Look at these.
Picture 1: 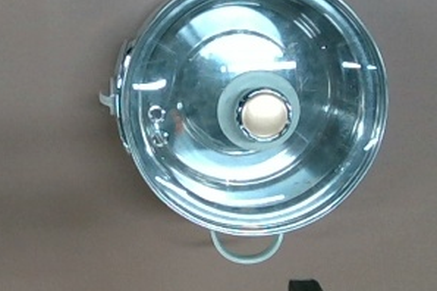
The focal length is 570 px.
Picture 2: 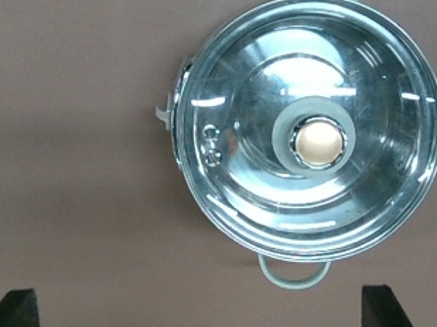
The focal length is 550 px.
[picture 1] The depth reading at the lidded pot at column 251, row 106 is 20 inches.
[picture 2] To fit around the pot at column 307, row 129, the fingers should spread 10 inches.
